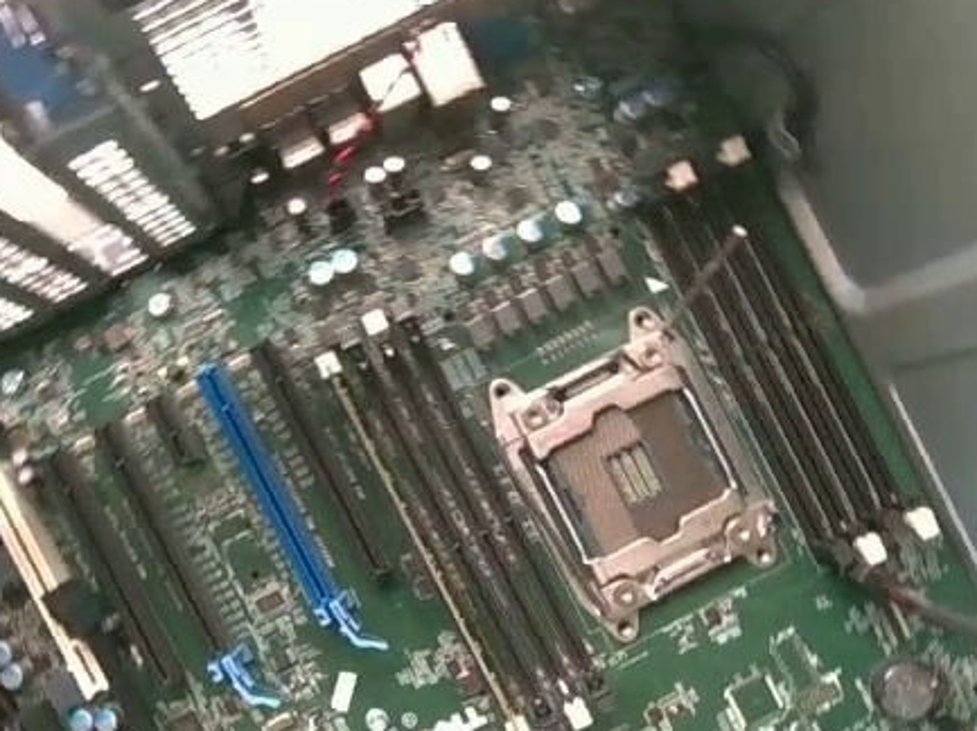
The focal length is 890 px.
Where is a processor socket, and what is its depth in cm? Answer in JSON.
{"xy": [628, 461], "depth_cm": 31.5}
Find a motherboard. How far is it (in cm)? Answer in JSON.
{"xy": [504, 438], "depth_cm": 31.2}
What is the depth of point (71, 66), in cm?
20.1
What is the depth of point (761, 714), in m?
0.317
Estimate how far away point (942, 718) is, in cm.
31.9
